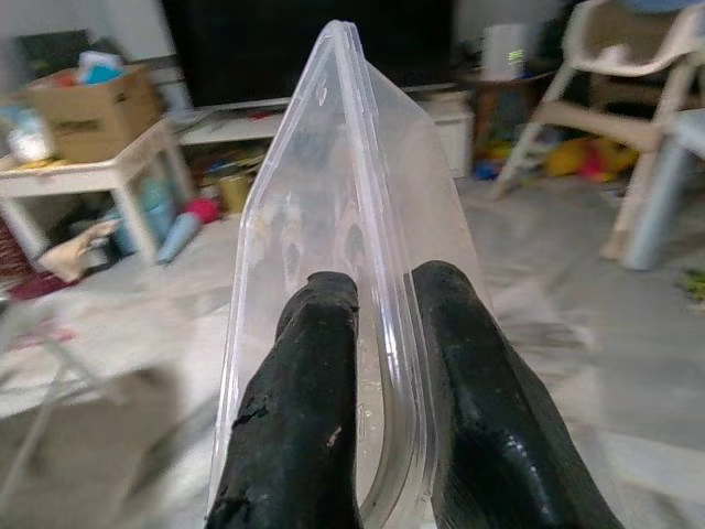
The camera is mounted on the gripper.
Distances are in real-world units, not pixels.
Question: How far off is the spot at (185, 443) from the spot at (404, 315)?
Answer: Roughly 107.1 cm.

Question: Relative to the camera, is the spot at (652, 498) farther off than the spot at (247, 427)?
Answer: Yes.

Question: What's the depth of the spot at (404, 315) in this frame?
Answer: Roughly 8.3 cm.

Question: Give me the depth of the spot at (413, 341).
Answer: Roughly 8.0 cm.

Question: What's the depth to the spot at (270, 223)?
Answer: Roughly 20.8 cm.

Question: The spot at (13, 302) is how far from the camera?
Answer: Roughly 87.2 cm.

